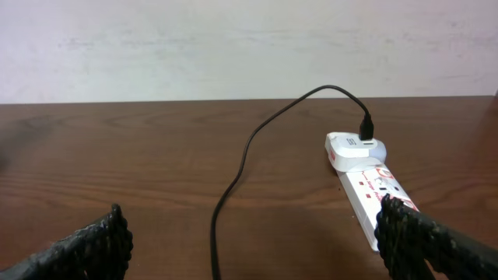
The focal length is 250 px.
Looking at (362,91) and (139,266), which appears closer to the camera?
(139,266)

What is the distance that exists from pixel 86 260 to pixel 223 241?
222 millimetres

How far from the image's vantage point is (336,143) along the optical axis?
0.34 m

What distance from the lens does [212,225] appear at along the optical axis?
299 millimetres

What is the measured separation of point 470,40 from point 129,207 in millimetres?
731

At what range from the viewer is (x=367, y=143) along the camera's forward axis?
332 mm

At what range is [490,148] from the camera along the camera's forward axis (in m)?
0.41

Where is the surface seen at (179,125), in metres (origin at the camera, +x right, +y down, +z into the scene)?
(-0.139, -0.029, 0.520)

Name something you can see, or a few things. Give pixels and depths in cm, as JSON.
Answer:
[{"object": "pale painted wall", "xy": [234, 47], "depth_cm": 55.7}]

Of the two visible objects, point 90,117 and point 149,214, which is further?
point 90,117

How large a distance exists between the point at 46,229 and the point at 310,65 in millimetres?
549

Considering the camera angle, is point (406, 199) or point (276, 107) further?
point (276, 107)

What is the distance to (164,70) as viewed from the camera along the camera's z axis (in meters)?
0.59

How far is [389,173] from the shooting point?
0.33 m

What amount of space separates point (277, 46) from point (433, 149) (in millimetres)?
357

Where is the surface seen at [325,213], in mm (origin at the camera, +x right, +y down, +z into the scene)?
(97, 92, 309)

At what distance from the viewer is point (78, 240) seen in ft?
0.24

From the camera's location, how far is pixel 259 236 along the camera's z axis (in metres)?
0.28
